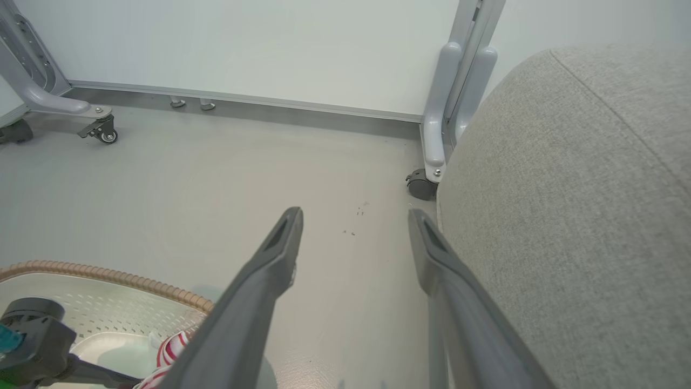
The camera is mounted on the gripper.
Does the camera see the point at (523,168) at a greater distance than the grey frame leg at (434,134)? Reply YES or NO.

NO

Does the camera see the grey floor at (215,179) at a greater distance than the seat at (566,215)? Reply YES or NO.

YES

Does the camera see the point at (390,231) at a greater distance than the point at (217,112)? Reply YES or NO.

NO

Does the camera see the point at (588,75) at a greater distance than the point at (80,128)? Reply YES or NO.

NO

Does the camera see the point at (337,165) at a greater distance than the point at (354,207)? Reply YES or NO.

YES

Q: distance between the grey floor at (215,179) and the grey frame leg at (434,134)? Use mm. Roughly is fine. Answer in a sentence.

Between the grey floor at (215,179) and the grey frame leg at (434,134), the distance is 465 millimeters.

